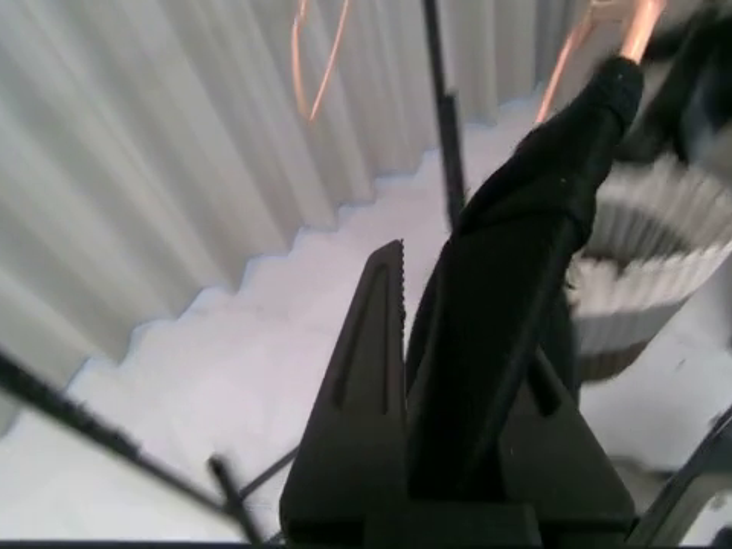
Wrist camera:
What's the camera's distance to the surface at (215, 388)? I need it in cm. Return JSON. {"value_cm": 140.1}
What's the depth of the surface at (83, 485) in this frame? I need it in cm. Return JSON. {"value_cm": 128.4}
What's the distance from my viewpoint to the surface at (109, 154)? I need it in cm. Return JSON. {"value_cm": 125.7}
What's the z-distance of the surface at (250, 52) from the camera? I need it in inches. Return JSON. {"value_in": 50.7}
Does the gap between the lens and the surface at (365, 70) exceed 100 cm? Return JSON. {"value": true}
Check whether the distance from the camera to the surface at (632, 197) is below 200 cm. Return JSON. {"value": true}
